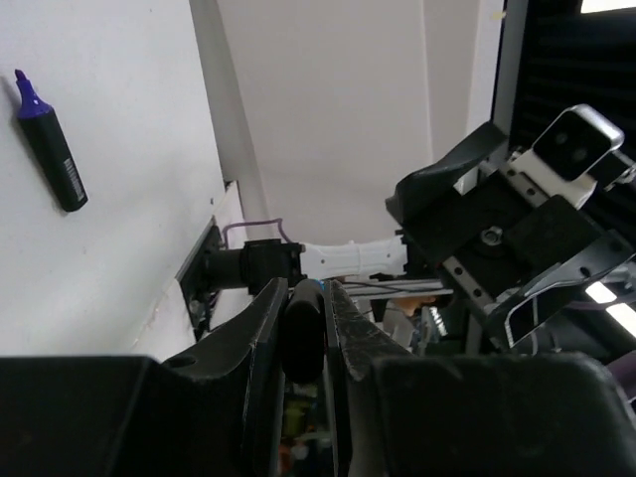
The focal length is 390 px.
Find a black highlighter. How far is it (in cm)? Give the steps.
Pixel: (36, 114)
Endpoints: (31, 147), (62, 132)
Apparent size = sqrt((62 - 31)^2 + (147 - 132)^2) = 34 px
True size ≈ 2.2 cm
Distance from the camera = focal length * true size / apparent size = 390 * 2.2 / 34 = 25.2 cm
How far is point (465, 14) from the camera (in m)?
0.784
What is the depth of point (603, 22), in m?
2.723
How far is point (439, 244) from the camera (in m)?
0.286
